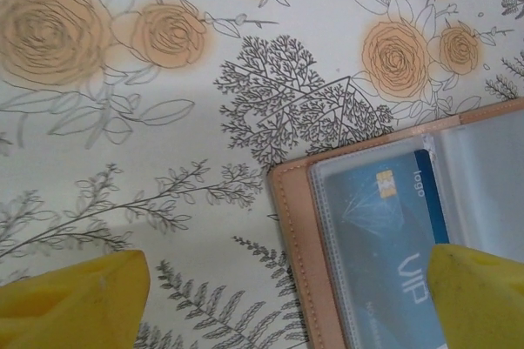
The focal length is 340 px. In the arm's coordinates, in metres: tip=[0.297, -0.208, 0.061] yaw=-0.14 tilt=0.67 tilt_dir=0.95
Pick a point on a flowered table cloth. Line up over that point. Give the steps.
Flowered table cloth: pixel (178, 62)
Where the gripper would land: (248, 241)
Gap right in the picture: about -0.028 m
Gap up in the picture: about 0.071 m
Picture right, in the arm's axes = (cos(yaw), sin(yaw)) = (cos(-0.14), sin(-0.14)) = (0.990, -0.140)
Picture up, in the arm's axes = (-sin(yaw), cos(yaw)) = (0.140, 0.990)
Move = gap right * picture right + gap up * picture up = -0.028 * (0.990, -0.140) + 0.071 * (0.140, 0.990) = (-0.018, 0.074) m
Goal = tip + move = (0.297, -0.208) + (-0.018, 0.074) = (0.279, -0.134) m
Length of the move = sqrt((-0.018)^2 + 0.074^2) = 0.076 m
Already lined up (within 0.02 m)? 0.076 >= 0.02, so no
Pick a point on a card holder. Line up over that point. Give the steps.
Card holder: pixel (492, 152)
Where the gripper would land: (248, 241)
Gap right in the picture: about 0.122 m
Gap up in the picture: about 0.036 m
Picture right, in the arm's axes = (cos(yaw), sin(yaw)) = (cos(-0.14), sin(-0.14)) = (0.990, -0.140)
Picture up, in the arm's axes = (-sin(yaw), cos(yaw)) = (0.140, 0.990)
Move = gap right * picture right + gap up * picture up = 0.122 * (0.990, -0.140) + 0.036 * (0.140, 0.990) = (0.126, 0.019) m
Goal = tip + move = (0.297, -0.208) + (0.126, 0.019) = (0.423, -0.189) m
Length of the move = sqrt(0.126^2 + 0.019^2) = 0.127 m
Already lined up (within 0.02 m)? 0.127 >= 0.02, so no
